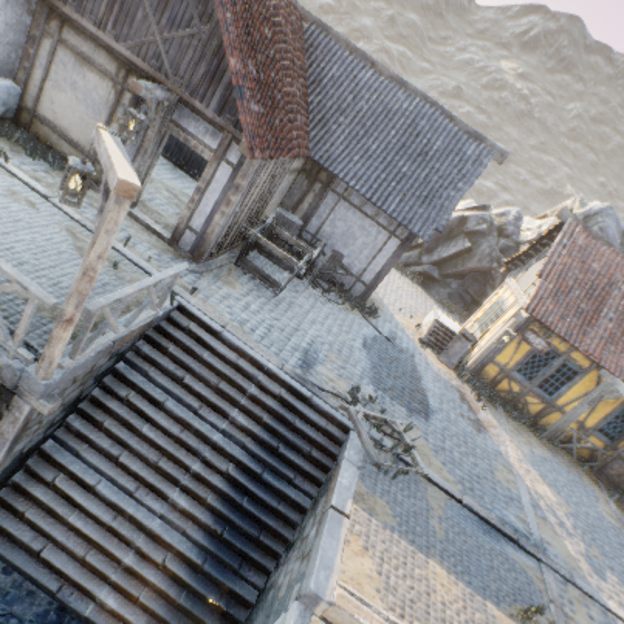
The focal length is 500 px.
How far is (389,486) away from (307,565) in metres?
2.84

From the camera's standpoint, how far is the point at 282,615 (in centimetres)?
640

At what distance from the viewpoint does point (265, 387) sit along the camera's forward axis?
9.82m

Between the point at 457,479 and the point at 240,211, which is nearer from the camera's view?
the point at 457,479

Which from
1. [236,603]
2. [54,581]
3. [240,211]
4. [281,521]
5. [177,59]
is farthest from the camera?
[240,211]

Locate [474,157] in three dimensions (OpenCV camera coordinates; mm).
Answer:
(4881, -4641, 16084)

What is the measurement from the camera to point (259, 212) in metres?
14.2

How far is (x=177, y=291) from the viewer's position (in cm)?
1017

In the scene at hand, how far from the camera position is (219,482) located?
341 inches

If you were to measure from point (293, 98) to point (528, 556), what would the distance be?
484 inches

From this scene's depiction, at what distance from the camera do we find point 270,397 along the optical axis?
32.3 ft

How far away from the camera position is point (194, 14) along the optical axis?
10081 millimetres

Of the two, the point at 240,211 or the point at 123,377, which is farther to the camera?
the point at 240,211

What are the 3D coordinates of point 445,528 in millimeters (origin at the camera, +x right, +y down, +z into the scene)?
(2459, 4074, 9159)

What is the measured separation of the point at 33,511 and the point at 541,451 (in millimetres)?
14336

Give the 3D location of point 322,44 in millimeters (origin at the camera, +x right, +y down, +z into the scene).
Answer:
(248, -8184, 16173)

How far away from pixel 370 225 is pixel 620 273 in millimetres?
8211

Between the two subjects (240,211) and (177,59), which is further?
(240,211)

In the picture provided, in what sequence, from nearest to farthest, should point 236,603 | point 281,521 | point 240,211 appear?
point 236,603, point 281,521, point 240,211

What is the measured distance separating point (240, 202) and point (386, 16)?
85345 millimetres

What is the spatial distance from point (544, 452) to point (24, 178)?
16.1 metres

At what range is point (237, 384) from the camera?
9645mm

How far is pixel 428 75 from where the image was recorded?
82.0m
